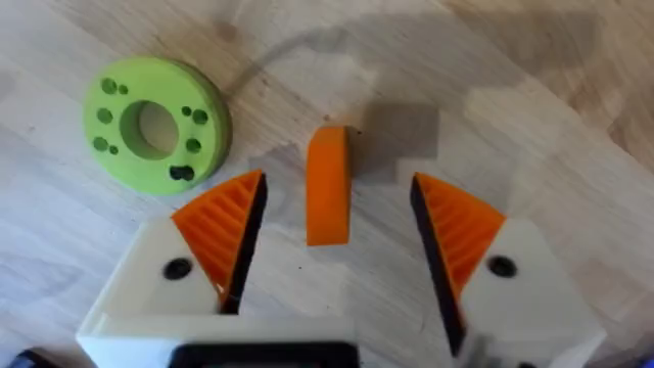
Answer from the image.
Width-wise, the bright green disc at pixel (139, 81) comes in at 8.9cm.
